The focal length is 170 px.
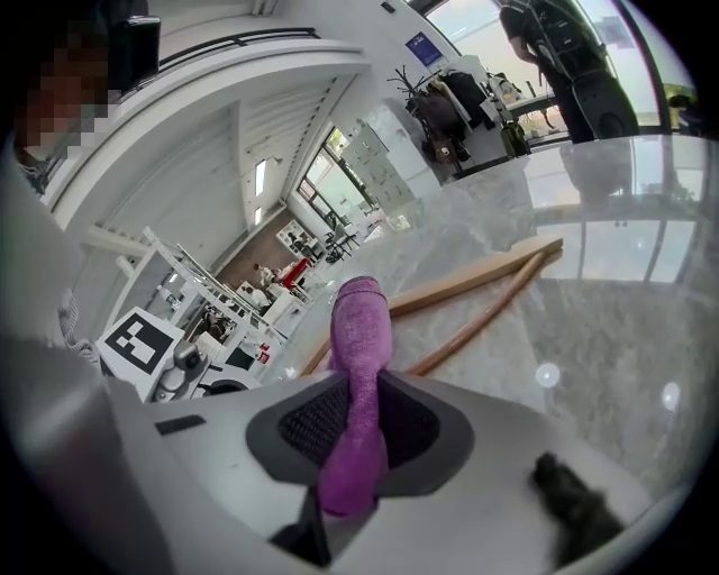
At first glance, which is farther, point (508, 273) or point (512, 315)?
point (508, 273)

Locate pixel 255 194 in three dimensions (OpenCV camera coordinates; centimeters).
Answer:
(-241.7, -208.1, 313.2)

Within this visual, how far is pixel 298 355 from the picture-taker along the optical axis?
0.264 m

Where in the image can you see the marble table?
[612,338]

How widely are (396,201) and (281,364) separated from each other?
10.934 ft

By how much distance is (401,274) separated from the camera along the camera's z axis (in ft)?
0.753

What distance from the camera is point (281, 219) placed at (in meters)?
5.281

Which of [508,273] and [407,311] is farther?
[407,311]

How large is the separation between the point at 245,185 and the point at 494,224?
4228 mm

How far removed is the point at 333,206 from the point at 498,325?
570.9cm

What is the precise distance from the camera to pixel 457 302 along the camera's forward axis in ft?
0.458

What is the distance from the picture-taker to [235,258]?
4790 mm

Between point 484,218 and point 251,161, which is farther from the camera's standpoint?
point 251,161

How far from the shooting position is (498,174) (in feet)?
0.770

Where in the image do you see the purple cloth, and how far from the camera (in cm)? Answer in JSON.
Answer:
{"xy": [362, 338], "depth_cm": 10.0}

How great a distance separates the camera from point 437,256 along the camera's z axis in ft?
0.666

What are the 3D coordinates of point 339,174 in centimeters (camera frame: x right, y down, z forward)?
(-63.2, -299.3, 396.7)

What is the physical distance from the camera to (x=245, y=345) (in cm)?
108.2

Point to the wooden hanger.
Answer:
[472,277]

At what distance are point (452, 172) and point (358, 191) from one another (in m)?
2.601
